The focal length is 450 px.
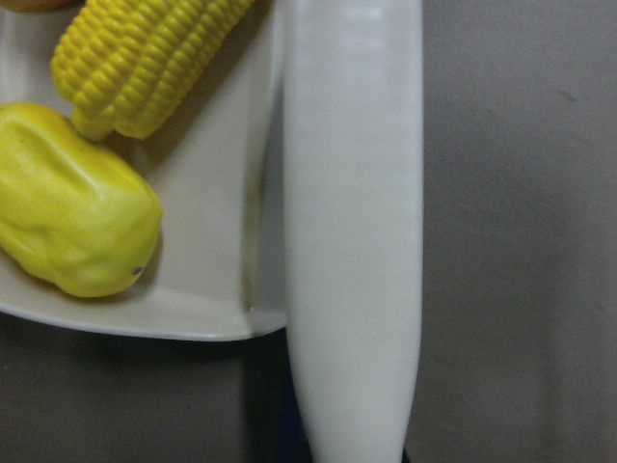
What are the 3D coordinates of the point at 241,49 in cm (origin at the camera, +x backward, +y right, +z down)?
(-20.8, -3.2, -8.4)

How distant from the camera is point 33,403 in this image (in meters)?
0.230

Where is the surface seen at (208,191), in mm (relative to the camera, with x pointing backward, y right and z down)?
(-214, -48, -18)

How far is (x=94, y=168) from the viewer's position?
17.3cm

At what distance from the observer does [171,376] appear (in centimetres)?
22.0

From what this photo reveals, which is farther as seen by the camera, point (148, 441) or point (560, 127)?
point (148, 441)

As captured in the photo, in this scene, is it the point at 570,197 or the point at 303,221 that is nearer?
the point at 303,221

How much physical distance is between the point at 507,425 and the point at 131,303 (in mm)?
178

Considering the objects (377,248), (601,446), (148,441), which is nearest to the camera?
(377,248)

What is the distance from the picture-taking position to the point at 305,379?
0.405ft

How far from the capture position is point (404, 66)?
0.399 feet

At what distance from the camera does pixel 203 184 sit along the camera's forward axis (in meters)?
0.214

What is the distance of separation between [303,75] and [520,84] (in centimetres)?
12.5

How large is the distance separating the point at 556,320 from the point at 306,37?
16.2 cm

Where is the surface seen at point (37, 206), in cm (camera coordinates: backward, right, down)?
(-16.5, -10.1, -0.9)

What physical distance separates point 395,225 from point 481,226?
0.318 ft

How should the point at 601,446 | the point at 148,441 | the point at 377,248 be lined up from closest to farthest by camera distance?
the point at 377,248 → the point at 601,446 → the point at 148,441

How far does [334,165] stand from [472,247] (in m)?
0.108

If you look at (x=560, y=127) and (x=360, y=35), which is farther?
(x=560, y=127)

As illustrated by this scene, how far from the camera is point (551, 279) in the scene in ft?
0.646

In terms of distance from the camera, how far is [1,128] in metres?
0.167

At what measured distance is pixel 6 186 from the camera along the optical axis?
16.4cm
